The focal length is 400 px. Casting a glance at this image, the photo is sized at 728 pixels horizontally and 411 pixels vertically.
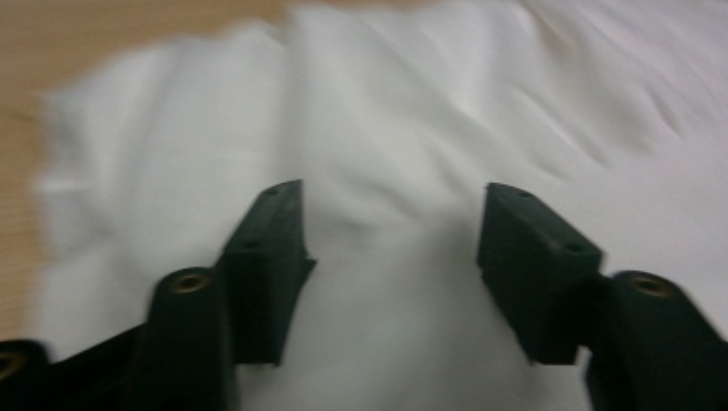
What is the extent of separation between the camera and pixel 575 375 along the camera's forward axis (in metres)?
0.121

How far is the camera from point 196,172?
16.7 cm

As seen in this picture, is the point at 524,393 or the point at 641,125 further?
the point at 641,125

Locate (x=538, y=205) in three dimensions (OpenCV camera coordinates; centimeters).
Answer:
(4.1, 0.0, 9.4)

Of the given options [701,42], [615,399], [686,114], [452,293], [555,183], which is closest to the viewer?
[615,399]

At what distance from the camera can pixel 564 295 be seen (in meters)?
0.075

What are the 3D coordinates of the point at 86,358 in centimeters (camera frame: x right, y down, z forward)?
(-4.4, 2.5, 6.3)

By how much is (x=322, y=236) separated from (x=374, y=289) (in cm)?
3.0

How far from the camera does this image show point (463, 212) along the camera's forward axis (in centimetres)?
16.8

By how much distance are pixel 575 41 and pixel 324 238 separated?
0.753 ft

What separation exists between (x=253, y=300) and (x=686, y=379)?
0.224 feet

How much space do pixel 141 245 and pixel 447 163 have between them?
5.16 inches

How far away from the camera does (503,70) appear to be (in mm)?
235

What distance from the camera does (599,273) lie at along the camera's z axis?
74mm

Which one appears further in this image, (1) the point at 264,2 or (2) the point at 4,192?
(1) the point at 264,2

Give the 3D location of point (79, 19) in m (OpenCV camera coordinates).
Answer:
(-0.174, -0.114, 0.236)

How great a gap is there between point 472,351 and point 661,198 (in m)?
0.137

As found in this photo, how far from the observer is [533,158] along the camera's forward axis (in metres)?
0.195

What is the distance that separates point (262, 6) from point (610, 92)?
0.751 feet

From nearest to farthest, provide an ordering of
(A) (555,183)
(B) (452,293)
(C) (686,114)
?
1. (B) (452,293)
2. (A) (555,183)
3. (C) (686,114)

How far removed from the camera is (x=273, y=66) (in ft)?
0.713

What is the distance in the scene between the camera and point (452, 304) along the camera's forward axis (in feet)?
0.440

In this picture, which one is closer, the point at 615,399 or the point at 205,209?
the point at 615,399
